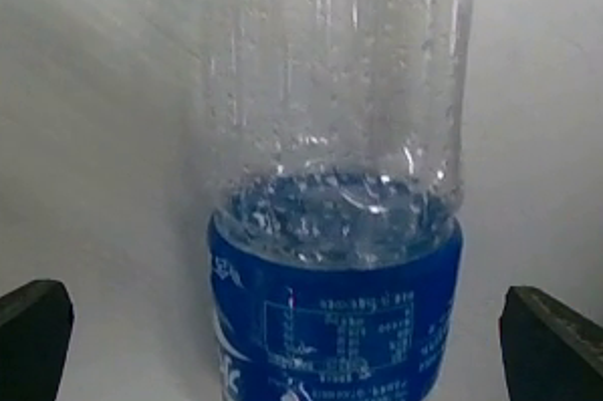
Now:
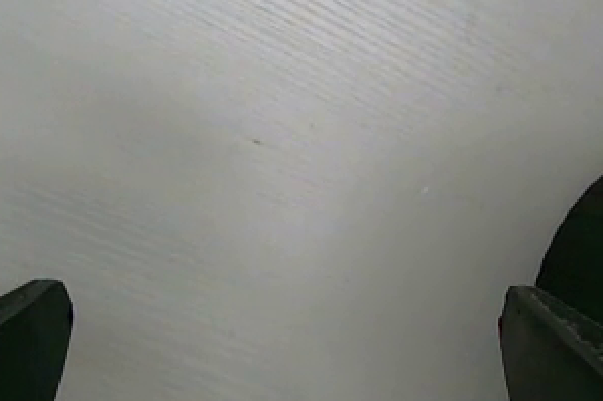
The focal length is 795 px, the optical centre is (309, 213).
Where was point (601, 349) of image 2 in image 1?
on the gripper
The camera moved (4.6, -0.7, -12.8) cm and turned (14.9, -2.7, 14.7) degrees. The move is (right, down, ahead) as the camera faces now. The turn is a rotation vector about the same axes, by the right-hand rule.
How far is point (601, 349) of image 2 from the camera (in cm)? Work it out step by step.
Match in image 1: it moves with the camera, so can't triangulate
Estimated depth ≈ 10.7 cm
